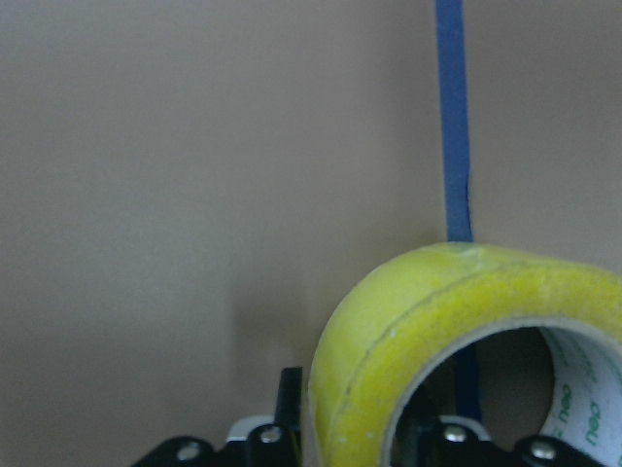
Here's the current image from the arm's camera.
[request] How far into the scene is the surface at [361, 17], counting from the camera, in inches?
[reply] Close to 6in.
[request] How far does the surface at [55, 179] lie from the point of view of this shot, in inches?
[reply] The surface at [55, 179] sits about 6in away.
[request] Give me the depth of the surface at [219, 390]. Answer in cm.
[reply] I'd estimate 17cm.
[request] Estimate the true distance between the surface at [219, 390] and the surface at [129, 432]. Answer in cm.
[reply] About 4cm, straight-line.
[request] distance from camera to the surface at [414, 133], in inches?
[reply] 6in from the camera.
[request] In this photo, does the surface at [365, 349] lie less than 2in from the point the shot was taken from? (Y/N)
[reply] N
